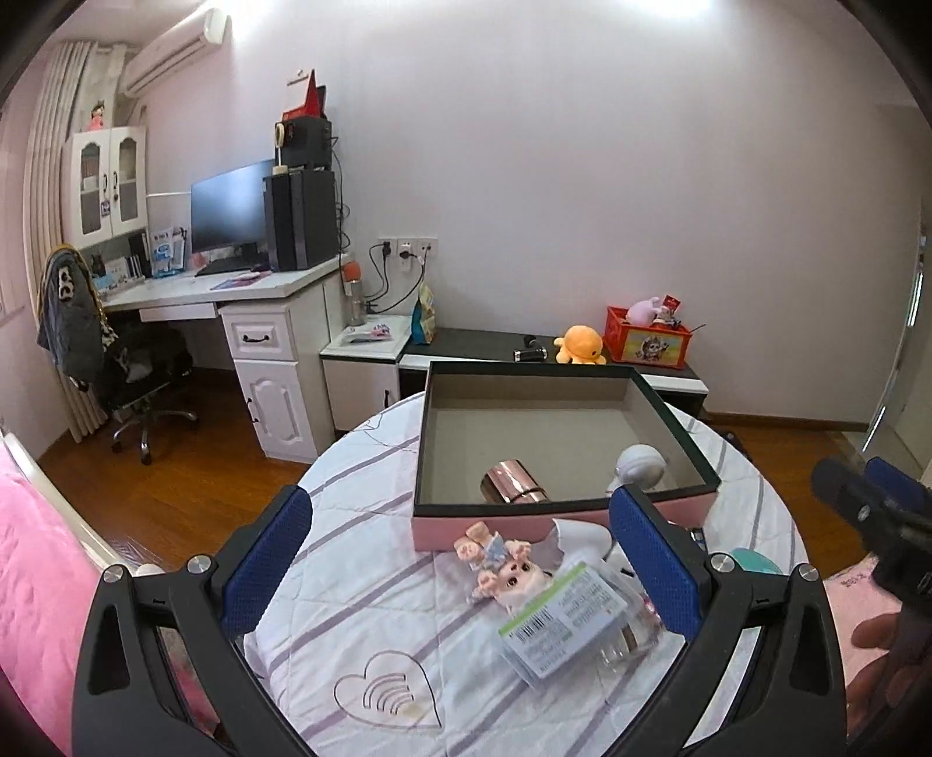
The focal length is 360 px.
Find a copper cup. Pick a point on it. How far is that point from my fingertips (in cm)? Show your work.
Where the fingertips would meet: at (456, 476), depth: about 13.1 cm
Copper cup: at (512, 483), depth: about 29.0 cm
Forward = object depth - fingertip depth = 29.0 - 13.1 = 15.9 cm
Right of the fingertips: about 4.6 cm
Down from the fingertips: about 4.8 cm
Total distance = sqrt(forward^2 + right^2 + down^2) = sqrt(15.9^2 + 4.6^2 + 4.8^2) = 17.2 cm
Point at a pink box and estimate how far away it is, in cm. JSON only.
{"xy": [687, 505], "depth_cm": 26.4}
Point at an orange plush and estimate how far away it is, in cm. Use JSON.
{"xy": [578, 344], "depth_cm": 121.7}
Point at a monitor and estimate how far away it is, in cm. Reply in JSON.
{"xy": [233, 215], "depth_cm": 123.0}
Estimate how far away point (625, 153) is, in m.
1.098
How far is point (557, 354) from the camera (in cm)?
128.3
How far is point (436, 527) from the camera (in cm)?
26.2
